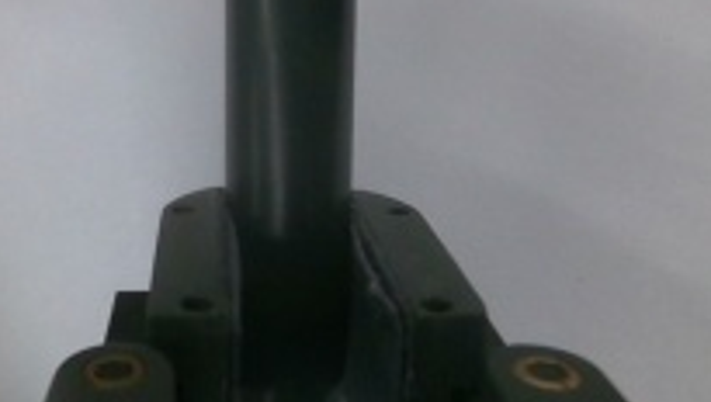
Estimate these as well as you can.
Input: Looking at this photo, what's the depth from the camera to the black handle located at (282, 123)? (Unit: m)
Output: 0.077
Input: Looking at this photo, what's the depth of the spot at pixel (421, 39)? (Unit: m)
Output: 0.163
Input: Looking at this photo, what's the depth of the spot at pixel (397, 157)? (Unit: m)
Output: 0.152
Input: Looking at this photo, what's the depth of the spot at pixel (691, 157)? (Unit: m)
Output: 0.152
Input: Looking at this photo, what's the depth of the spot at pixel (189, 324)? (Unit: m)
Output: 0.069
